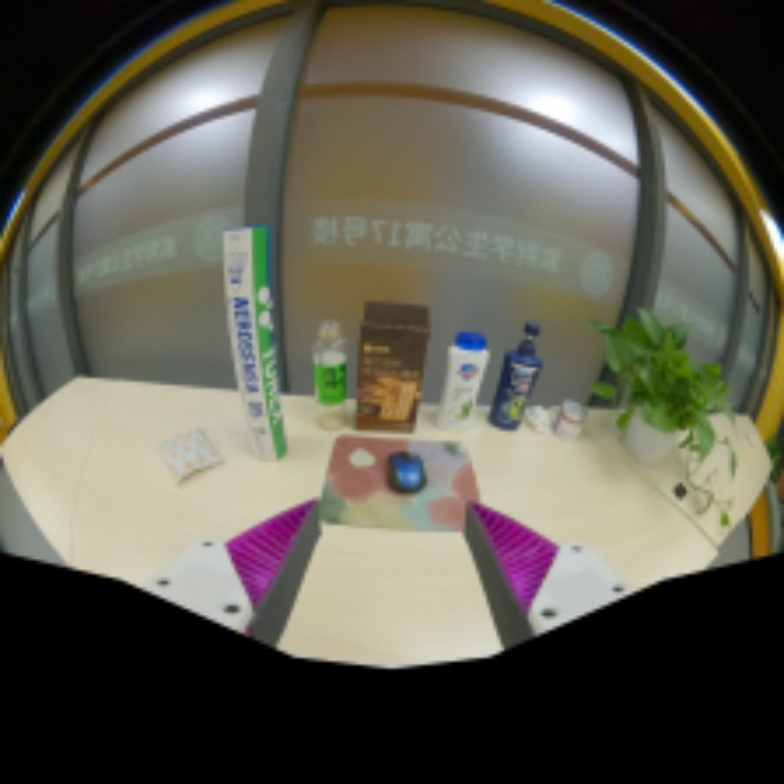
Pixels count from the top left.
[INFO] the brown box at [393, 337] measured width: 11.6 centimetres
[INFO] the brown box at [393, 337] depth from viewpoint: 50.3 centimetres
